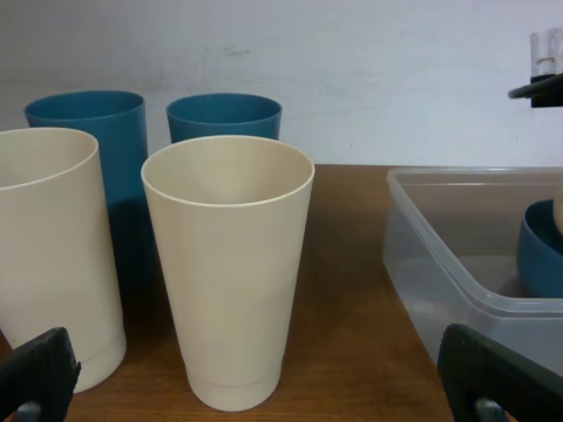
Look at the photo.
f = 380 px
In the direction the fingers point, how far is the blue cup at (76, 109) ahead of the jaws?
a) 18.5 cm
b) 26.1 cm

b)

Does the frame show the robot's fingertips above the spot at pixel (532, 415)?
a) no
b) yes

b)

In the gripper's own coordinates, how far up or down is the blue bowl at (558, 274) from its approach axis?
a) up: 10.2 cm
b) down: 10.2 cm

b)

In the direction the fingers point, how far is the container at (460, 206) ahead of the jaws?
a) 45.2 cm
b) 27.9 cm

b)

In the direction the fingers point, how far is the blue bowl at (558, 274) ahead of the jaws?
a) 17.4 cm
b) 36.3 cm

a)

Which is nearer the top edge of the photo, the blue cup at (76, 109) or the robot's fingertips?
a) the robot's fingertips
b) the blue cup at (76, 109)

b)

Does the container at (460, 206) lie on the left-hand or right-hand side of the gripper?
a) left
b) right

b)

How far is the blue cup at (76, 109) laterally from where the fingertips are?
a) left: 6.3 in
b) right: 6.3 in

a)

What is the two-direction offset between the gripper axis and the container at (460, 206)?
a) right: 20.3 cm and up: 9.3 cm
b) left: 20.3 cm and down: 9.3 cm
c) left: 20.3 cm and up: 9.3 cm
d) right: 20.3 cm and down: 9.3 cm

d)

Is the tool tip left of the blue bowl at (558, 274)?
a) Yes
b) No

a)

